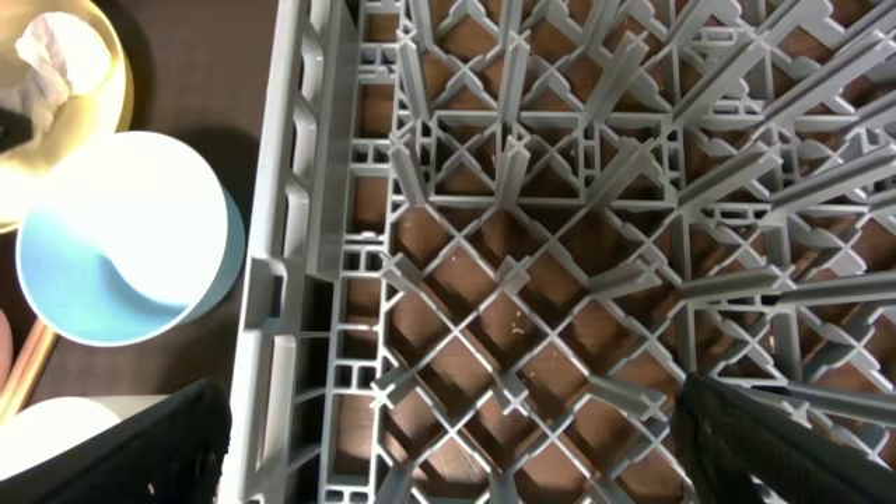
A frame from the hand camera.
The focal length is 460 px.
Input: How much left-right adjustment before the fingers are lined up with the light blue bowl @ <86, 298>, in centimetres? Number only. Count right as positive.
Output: -21.1
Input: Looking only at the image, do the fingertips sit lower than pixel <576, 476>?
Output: no
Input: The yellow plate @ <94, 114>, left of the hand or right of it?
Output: left
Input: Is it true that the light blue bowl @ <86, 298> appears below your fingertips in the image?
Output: no
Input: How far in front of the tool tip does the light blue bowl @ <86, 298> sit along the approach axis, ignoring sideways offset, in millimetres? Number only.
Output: 155
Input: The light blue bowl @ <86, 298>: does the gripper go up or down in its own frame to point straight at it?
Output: down
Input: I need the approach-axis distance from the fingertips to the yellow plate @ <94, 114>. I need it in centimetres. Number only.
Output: 24.4
